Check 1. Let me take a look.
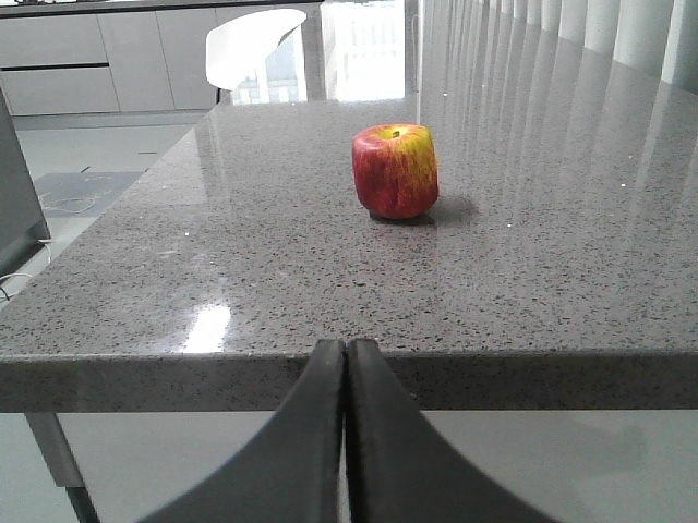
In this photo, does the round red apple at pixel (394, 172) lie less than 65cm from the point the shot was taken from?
yes
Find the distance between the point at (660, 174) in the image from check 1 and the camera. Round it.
47cm
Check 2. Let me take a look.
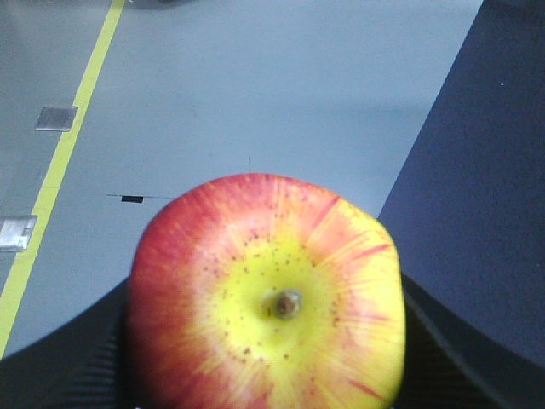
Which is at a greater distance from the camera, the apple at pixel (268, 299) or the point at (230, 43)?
the point at (230, 43)
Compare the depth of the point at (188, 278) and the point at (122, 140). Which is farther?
the point at (122, 140)
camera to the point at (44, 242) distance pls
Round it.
119cm
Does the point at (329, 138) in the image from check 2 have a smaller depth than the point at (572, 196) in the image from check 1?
no
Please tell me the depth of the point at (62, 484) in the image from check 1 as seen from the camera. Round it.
34cm
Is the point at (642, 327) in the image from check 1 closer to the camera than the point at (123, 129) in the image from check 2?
yes
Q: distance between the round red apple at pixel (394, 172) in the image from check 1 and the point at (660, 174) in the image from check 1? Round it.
26cm
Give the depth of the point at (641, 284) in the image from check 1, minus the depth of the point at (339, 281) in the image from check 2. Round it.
22cm
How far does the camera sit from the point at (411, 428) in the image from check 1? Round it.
8cm
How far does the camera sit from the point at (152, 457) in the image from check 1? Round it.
32cm
